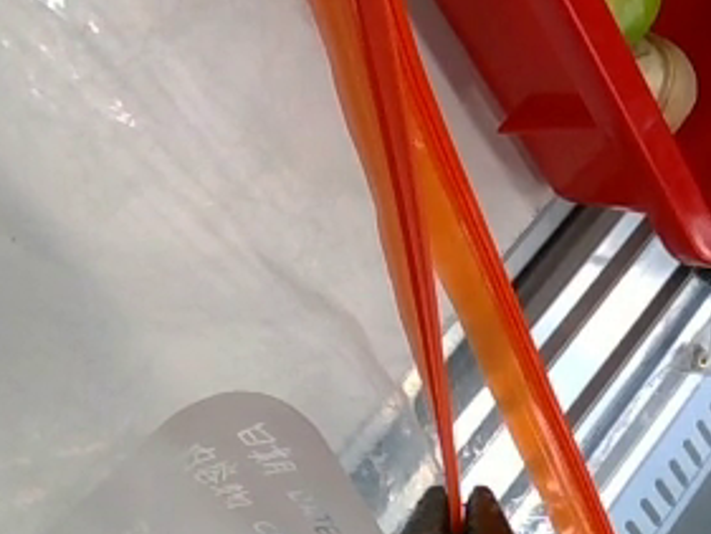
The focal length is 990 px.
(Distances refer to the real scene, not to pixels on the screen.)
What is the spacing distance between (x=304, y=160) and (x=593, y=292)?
0.133 m

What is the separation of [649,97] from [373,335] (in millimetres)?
118

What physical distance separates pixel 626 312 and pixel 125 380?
0.662ft

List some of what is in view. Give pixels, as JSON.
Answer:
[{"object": "narrow red-orange zipper strip", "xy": [395, 153]}]

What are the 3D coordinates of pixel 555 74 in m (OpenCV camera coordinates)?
(0.060, -0.056, 0.296)

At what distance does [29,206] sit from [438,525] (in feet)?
0.597

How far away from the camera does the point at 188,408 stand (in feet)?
0.984

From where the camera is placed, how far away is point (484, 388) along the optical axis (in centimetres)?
35.5

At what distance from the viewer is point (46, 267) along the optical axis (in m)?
0.275

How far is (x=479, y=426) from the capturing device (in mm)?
355

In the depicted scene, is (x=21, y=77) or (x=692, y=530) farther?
(x=692, y=530)

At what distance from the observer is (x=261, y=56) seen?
30.3 centimetres

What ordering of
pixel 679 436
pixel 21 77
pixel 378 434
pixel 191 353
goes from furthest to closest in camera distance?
1. pixel 679 436
2. pixel 378 434
3. pixel 191 353
4. pixel 21 77

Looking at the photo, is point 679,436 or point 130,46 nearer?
point 130,46

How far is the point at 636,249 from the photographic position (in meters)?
0.391

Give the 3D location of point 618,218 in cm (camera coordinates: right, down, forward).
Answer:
(10.3, -1.9, 38.4)

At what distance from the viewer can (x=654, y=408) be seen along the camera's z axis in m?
0.403

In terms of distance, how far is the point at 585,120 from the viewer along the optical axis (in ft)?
0.967
